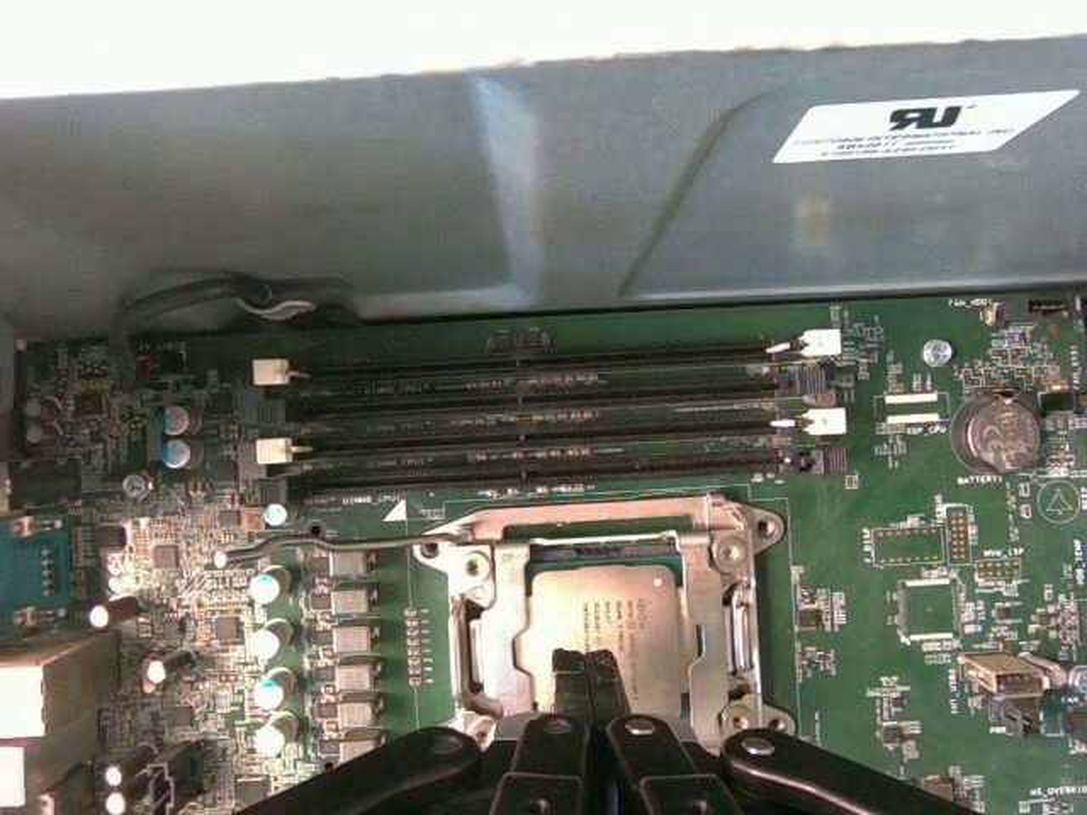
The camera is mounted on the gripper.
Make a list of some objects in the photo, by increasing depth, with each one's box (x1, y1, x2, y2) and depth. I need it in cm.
- black cable: [107, 273, 352, 389], 16.2 cm
- black RAM slot: [299, 448, 846, 503], 17.4 cm
- cylindrical capacitor: [102, 742, 156, 788], 17.5 cm
- cylindrical capacitor: [146, 649, 195, 684], 17.6 cm
- cylindrical capacitor: [253, 667, 297, 711], 17.9 cm
- cylindrical capacitor: [88, 594, 143, 628], 17.9 cm
- cylindrical capacitor: [253, 711, 299, 757], 18.0 cm
- cylindrical capacitor: [248, 618, 294, 660], 18.0 cm
- cylindrical capacitor: [248, 565, 292, 606], 18.0 cm
- cylindrical capacitor: [160, 438, 202, 469], 18.1 cm
- cylindrical capacitor: [160, 406, 202, 436], 18.1 cm
- metal CPU socket bracket: [413, 494, 795, 750], 18.2 cm
- cylindrical capacitor: [24, 423, 63, 445], 18.4 cm
- cylindrical capacitor: [24, 396, 63, 423], 18.6 cm
- black RAM slot: [307, 343, 797, 384], 18.7 cm
- green motherboard: [0, 292, 1087, 815], 18.9 cm

